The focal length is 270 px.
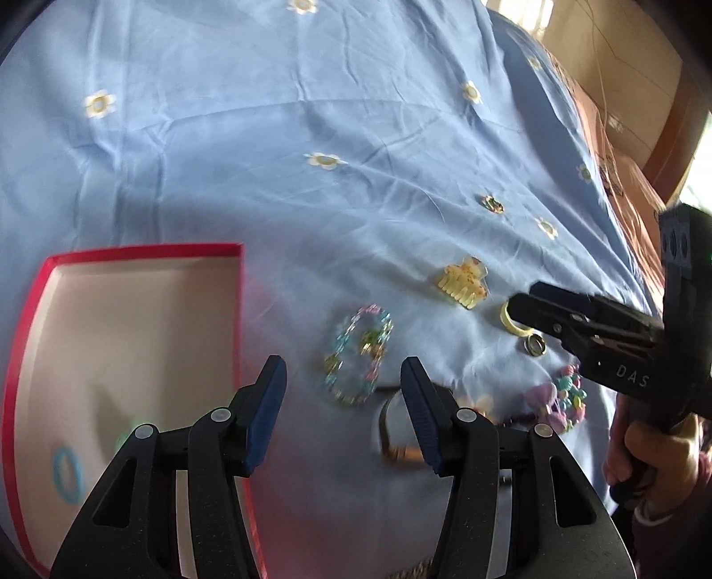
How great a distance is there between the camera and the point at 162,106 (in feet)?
0.77

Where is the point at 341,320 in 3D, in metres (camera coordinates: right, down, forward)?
(-0.001, 0.020, 0.196)

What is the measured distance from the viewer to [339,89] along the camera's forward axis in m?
0.32

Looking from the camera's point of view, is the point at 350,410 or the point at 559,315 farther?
the point at 350,410

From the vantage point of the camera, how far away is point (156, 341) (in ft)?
0.52

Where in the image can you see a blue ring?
(68, 475)

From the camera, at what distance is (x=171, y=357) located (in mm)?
156

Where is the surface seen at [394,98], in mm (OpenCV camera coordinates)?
(79, -297, 337)

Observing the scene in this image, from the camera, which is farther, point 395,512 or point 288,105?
point 288,105

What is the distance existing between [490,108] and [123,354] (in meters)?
0.64

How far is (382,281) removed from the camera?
21.7 centimetres

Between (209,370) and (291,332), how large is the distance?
0.06m

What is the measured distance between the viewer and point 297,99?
12.01 inches

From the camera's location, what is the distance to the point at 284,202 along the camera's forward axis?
0.24 m

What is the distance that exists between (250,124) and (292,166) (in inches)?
3.91

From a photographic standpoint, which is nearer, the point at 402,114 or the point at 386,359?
the point at 386,359

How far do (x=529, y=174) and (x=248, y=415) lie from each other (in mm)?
586

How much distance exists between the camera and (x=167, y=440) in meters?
0.06
